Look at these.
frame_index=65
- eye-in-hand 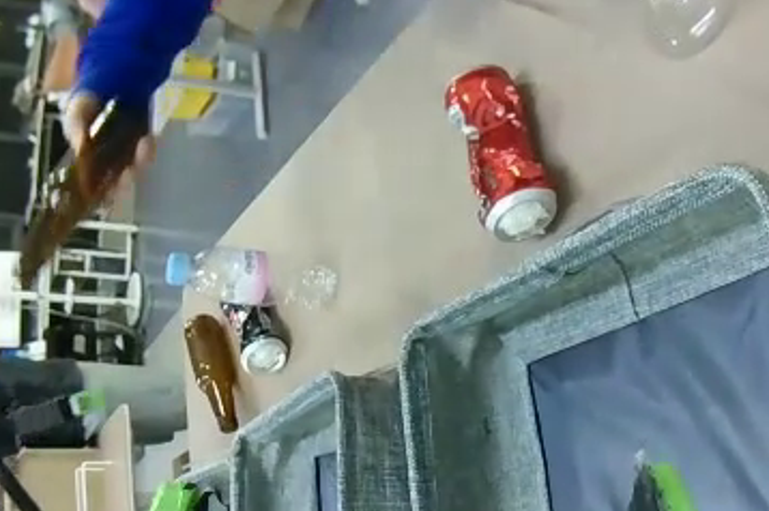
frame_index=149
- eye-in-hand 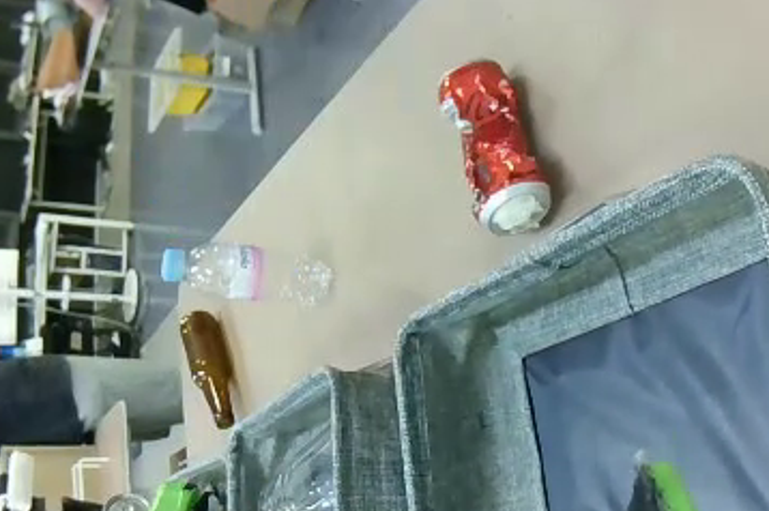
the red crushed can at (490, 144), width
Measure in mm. Around 48 millimeters.
